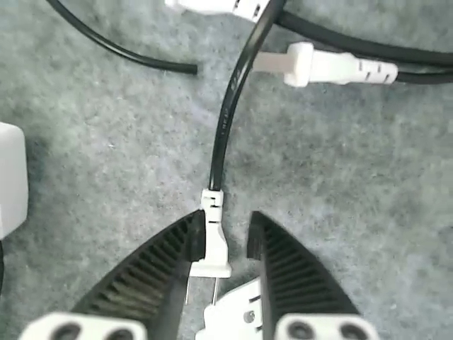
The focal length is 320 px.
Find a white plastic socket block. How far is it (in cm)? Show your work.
Pixel: (15, 193)
Opposite edges: (14, 125), (14, 229)
Span in the image = 229 - 125 = 104 px
Physical span: about 5.1 cm
Distance from the camera = focal length * physical span / span in the image = 320 * 5.1 / 104 = 15.7 cm
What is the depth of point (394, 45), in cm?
13.5
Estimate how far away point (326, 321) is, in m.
0.08
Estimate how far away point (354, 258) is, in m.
0.16
